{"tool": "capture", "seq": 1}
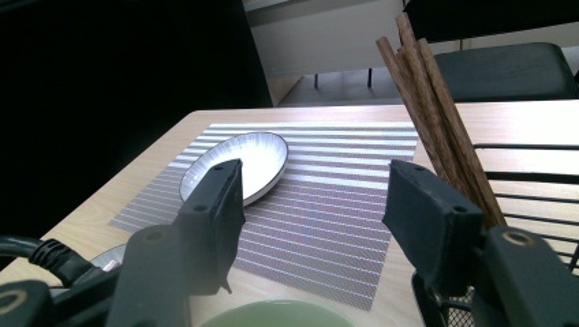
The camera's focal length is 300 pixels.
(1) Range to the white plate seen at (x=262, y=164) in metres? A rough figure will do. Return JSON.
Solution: {"value_m": 0.49}
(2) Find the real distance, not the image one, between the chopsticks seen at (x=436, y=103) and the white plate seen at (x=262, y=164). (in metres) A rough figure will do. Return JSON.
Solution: {"value_m": 0.34}
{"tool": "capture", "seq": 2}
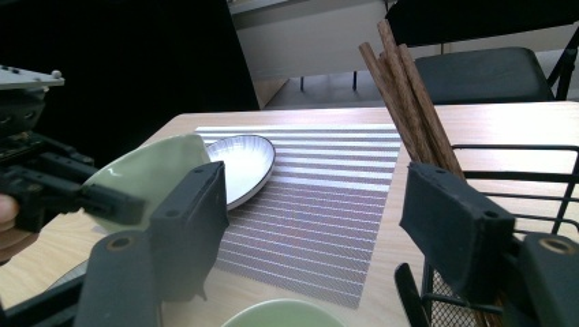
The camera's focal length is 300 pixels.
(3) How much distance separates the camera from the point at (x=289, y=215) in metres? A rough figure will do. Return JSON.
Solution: {"value_m": 0.39}
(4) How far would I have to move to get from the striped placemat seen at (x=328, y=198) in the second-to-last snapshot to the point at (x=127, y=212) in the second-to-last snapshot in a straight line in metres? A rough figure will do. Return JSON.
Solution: {"value_m": 0.36}
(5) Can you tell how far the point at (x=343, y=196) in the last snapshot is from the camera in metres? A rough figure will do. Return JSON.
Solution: {"value_m": 0.38}
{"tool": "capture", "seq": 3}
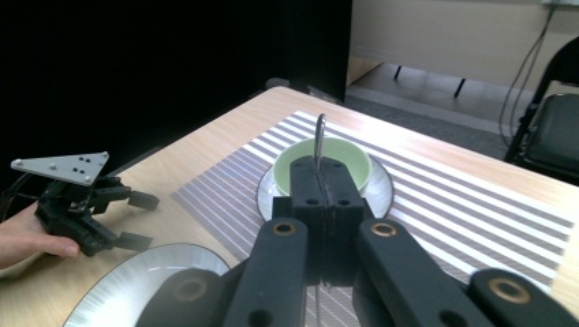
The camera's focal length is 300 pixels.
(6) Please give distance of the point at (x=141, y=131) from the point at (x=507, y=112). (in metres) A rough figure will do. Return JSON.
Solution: {"value_m": 1.83}
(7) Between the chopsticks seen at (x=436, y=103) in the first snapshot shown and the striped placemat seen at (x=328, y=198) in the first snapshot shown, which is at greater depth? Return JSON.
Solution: {"value": "striped placemat"}
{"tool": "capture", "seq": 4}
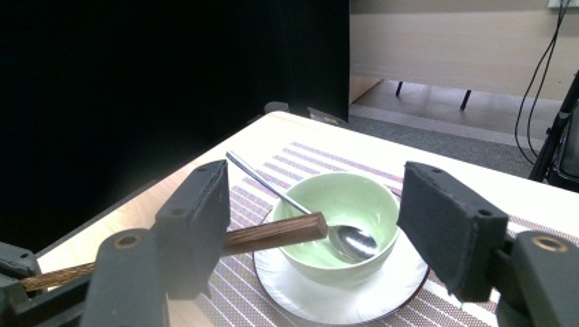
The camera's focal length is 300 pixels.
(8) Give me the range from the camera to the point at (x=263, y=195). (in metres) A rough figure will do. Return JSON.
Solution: {"value_m": 0.43}
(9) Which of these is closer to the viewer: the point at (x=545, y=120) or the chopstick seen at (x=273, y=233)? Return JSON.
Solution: {"value": "chopstick seen at (x=273, y=233)"}
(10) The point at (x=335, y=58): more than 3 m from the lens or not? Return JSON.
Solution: {"value": false}
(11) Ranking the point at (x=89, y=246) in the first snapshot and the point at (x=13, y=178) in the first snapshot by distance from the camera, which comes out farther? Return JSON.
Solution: {"value": "point at (x=13, y=178) in the first snapshot"}
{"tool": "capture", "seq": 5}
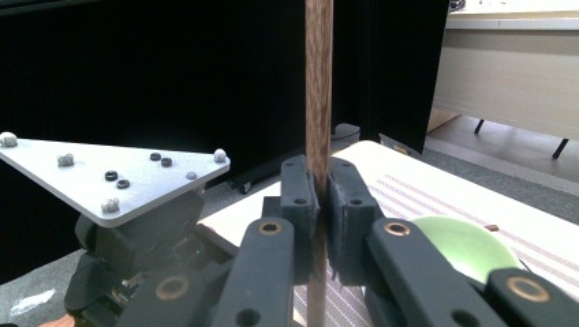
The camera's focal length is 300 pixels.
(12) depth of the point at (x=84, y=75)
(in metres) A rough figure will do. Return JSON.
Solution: {"value_m": 1.01}
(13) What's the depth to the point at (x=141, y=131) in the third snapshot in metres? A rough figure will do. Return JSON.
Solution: {"value_m": 1.31}
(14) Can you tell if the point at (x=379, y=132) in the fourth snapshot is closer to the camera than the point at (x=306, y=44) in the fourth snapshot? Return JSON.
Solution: {"value": false}
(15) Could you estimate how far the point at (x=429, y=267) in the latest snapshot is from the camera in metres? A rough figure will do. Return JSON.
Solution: {"value_m": 0.06}
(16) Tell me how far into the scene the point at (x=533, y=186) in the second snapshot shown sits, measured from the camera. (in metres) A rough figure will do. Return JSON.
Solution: {"value_m": 0.31}
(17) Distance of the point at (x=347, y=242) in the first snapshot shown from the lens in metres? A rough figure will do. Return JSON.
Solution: {"value_m": 0.33}
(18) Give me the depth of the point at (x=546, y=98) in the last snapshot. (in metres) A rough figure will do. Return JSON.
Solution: {"value_m": 1.25}
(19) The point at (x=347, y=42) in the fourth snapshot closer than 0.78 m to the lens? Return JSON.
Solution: {"value": false}
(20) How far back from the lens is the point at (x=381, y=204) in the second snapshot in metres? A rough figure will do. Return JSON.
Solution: {"value_m": 0.35}
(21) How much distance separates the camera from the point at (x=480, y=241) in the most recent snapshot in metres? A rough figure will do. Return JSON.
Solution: {"value_m": 0.32}
